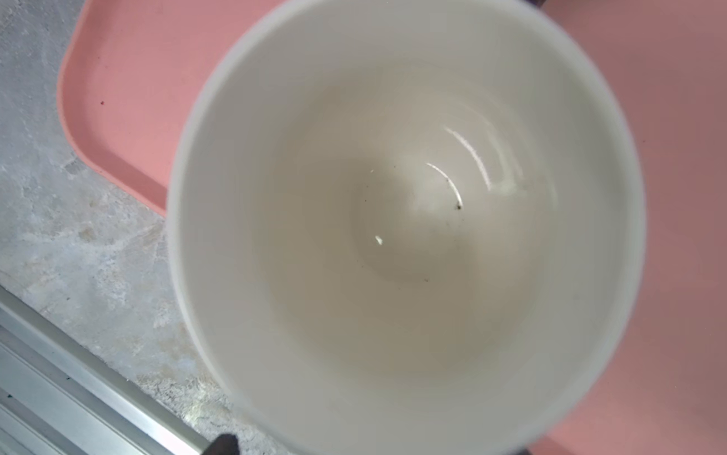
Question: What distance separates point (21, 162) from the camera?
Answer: 198 mm

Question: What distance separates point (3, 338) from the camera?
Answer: 203 mm

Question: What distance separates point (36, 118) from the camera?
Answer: 195 mm

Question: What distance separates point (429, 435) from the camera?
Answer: 71 mm

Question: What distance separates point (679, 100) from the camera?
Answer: 147 mm

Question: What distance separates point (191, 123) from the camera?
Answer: 68 mm

